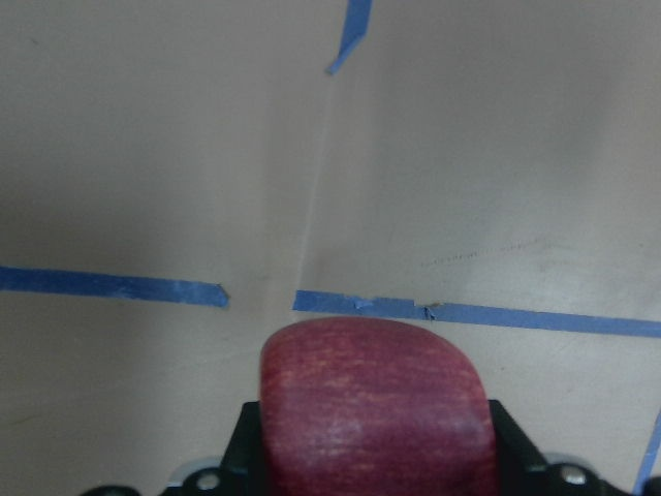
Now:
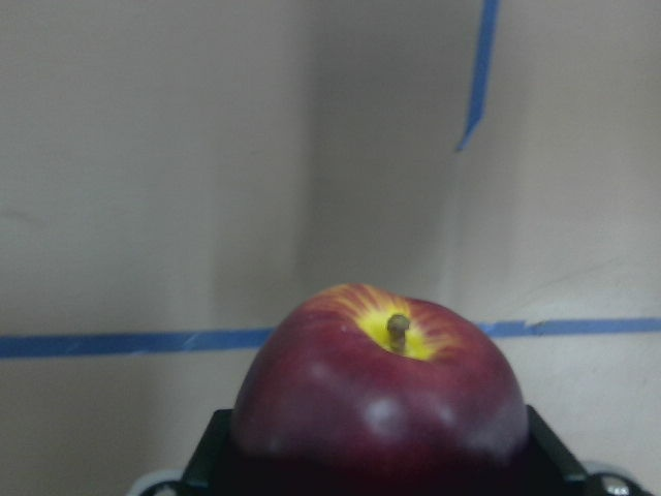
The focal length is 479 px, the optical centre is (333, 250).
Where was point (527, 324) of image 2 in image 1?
[416, 305]
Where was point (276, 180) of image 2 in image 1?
[65, 86]
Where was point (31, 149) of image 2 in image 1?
out of view
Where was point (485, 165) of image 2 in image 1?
[367, 98]
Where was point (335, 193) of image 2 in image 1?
[150, 113]
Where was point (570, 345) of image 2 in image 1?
[472, 336]
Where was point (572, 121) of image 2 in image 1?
[494, 52]
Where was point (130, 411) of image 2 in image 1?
out of view
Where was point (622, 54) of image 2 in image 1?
out of view
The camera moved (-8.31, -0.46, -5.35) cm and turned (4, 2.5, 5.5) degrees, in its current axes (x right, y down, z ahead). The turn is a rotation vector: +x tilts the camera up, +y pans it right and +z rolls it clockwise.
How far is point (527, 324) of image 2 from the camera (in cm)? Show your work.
Same point in image 1: (416, 305)
Lens distortion: small
Without the rotation = (416, 305) rotated by (-4, -2.5, -5.5) degrees = (402, 331)
Parallax in x = 402 - 527 = -125 px
Pixels from centre = 402 - 333 = 69 px
Depth = (focal length * move right - pixels from centre * move ahead) / parallax = (479 * (-8.31) - 69 * (-5.35)) / (-125) = (-3980.49 - (-369.15)) / (-125) = -3611.34 / (-125) = 28.9 cm
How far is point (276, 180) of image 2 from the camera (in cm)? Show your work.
Same point in image 1: (65, 86)
Lens distortion: small
Without the rotation = (65, 86) rotated by (-4, -2.5, -5.5) degrees = (29, 146)
Parallax in x = 29 - 276 = -247 px
Pixels from centre = 29 - 333 = -304 px
Depth = (focal length * move right - pixels from centre * move ahead) / parallax = (479 * (-8.31) - (-304) * (-5.35)) / (-247) = (-3980.49 - 1626.4) / (-247) = -5606.89 / (-247) = 22.7 cm
